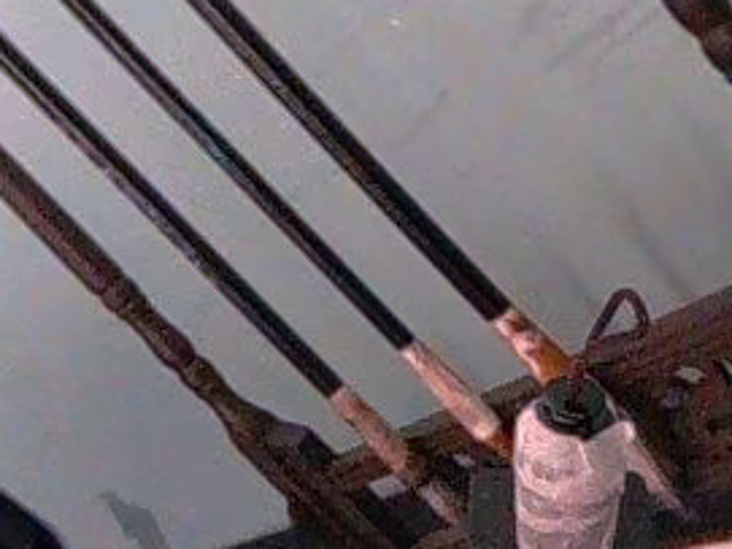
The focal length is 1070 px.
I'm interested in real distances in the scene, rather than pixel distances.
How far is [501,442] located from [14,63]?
0.186 meters

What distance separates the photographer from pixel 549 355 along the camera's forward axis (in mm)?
291

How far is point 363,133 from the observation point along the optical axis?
462 mm

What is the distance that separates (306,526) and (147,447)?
39.6 centimetres

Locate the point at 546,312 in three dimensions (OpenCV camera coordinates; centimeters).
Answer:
(8.3, 1.7, 48.1)

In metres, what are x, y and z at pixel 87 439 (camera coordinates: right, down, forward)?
(-0.200, 0.118, 0.825)

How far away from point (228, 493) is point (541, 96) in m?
0.464

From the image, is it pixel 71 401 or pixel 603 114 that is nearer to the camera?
pixel 603 114

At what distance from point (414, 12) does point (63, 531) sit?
27.82 inches

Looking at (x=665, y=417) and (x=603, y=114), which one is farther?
(x=603, y=114)

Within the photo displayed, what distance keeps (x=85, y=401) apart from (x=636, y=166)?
1.649ft

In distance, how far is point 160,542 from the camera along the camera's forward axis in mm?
889

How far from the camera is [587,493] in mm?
132

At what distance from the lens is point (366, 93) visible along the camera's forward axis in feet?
1.459

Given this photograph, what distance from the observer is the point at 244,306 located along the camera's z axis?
347mm

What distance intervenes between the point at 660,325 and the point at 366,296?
0.286ft

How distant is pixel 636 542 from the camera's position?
147 millimetres

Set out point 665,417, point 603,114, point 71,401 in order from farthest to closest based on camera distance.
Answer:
point 71,401 → point 603,114 → point 665,417

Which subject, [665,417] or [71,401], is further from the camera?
[71,401]

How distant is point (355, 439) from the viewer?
0.634 m

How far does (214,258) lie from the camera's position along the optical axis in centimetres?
34.5

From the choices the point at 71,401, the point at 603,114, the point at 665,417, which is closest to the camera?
the point at 665,417

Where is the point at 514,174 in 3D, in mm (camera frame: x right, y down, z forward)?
(61, -41, 434)
